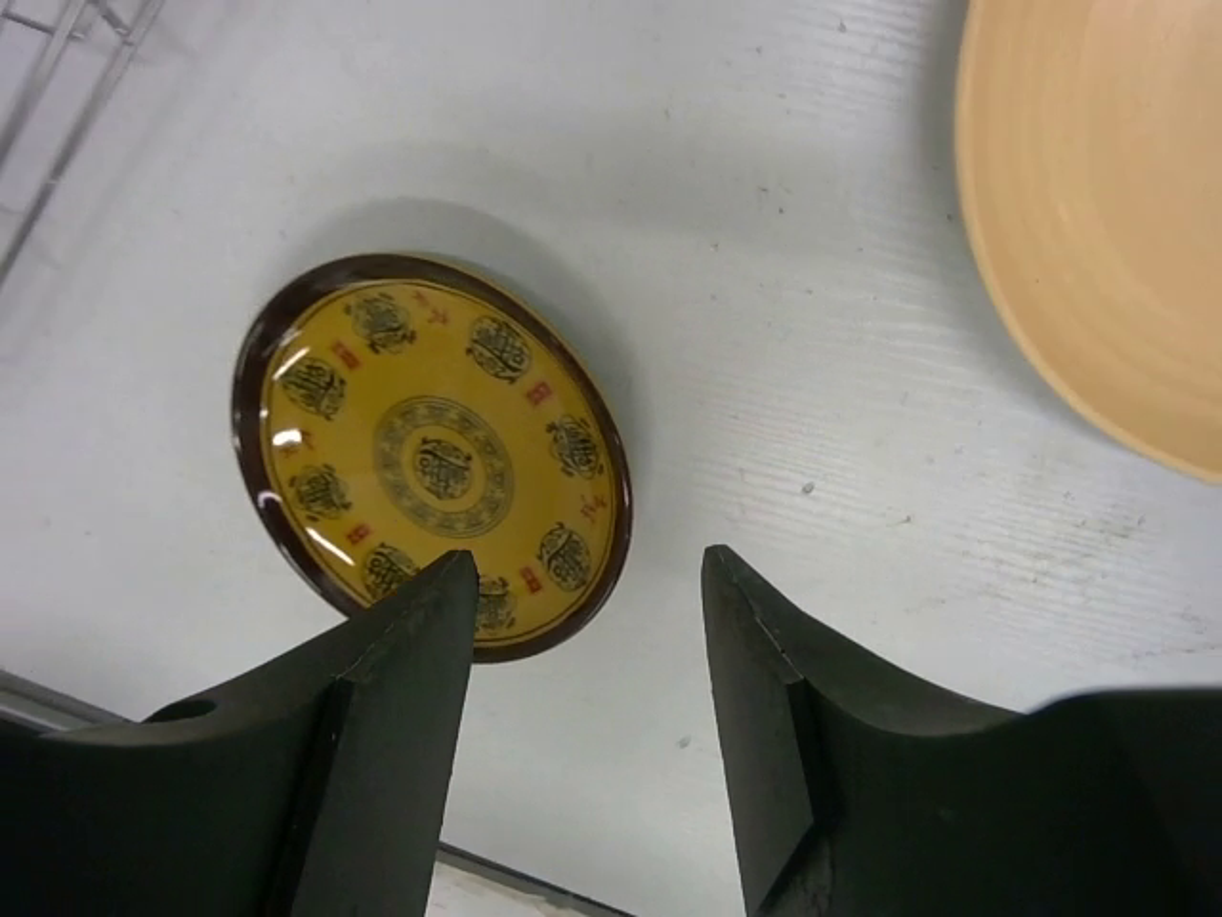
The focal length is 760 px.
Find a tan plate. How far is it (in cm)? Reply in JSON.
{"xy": [417, 421], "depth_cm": 26.2}
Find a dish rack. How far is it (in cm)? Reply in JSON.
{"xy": [65, 48], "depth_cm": 24.6}
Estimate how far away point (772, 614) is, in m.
0.103
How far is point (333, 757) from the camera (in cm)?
7.3
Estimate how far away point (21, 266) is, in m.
0.290
